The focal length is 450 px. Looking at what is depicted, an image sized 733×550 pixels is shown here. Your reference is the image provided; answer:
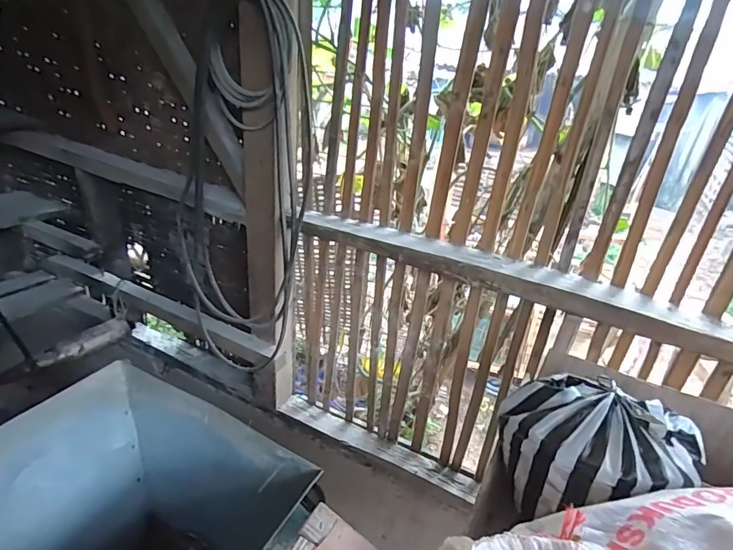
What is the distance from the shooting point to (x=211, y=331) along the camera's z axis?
1.233 m

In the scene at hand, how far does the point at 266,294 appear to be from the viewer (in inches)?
46.08

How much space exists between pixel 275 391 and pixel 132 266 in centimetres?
65.3

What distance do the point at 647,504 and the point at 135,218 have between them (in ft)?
4.787

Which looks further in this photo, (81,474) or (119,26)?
(119,26)

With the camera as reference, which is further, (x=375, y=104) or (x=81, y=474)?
(x=375, y=104)

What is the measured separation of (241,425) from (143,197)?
1.147 meters

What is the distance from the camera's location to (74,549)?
460 mm

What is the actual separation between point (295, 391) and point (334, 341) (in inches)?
9.16

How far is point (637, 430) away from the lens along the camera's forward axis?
2.084 feet

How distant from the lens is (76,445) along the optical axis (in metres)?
0.467

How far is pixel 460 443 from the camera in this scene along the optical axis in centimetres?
119.9

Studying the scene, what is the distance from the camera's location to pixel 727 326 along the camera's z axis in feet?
2.578

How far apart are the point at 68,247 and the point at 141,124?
50.6 cm

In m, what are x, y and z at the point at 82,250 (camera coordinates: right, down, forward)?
(-0.895, -0.071, 1.432)

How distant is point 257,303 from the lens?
46.75 inches

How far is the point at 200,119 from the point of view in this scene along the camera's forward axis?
1015 mm

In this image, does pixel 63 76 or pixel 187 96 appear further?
pixel 63 76

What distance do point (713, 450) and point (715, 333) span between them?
7.95 inches

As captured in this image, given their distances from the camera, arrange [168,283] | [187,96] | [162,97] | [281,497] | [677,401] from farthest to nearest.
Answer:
[168,283] → [162,97] → [187,96] → [677,401] → [281,497]

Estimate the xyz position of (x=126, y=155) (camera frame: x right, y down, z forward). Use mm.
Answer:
(-687, -338, 1322)

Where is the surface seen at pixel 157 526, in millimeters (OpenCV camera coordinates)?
(-247, 297, 517)

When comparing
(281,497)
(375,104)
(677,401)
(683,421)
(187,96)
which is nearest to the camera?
(281,497)
